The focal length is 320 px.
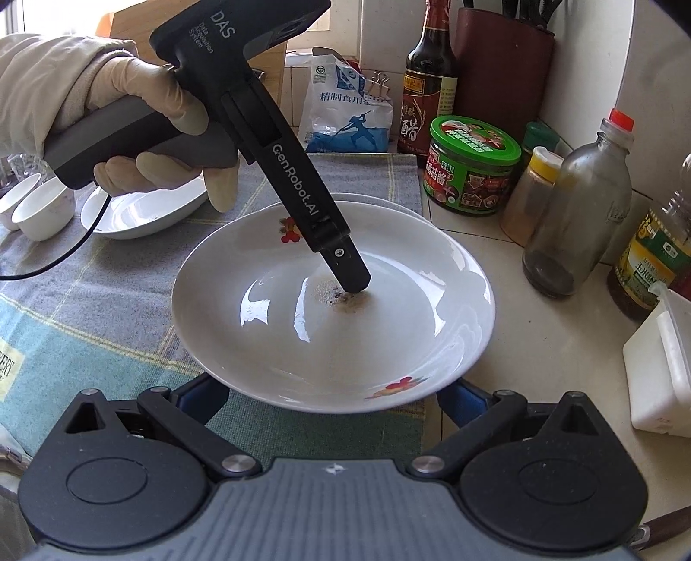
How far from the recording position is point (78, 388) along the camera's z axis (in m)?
0.171

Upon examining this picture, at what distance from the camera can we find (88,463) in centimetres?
4.6

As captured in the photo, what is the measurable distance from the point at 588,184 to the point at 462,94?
211 millimetres

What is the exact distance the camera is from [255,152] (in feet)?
0.420

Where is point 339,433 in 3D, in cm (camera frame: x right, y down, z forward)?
(0.3, 7.3, 16.8)

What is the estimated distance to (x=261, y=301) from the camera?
17.4 cm

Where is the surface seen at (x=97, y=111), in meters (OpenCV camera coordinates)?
(-0.136, -0.108, 0.125)

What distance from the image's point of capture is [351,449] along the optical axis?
0.162 meters

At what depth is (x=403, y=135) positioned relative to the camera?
364 mm

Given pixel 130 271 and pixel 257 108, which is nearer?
pixel 257 108

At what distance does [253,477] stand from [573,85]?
0.402 metres

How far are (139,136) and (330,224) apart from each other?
0.120 m

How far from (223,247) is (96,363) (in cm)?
13.5

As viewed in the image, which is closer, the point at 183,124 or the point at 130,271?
the point at 183,124

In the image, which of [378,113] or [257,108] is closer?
[257,108]

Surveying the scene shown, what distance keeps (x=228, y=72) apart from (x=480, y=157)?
0.779 ft

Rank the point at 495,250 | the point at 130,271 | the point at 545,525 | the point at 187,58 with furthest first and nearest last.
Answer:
1. the point at 495,250
2. the point at 130,271
3. the point at 187,58
4. the point at 545,525

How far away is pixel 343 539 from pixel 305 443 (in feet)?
0.433

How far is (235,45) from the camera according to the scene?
10.3cm

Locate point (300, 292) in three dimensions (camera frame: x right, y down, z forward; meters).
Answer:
(-0.019, -0.004, 0.180)

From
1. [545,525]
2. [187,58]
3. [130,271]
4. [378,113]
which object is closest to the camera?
[545,525]

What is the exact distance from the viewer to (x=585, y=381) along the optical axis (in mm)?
185

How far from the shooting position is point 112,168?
14.2cm
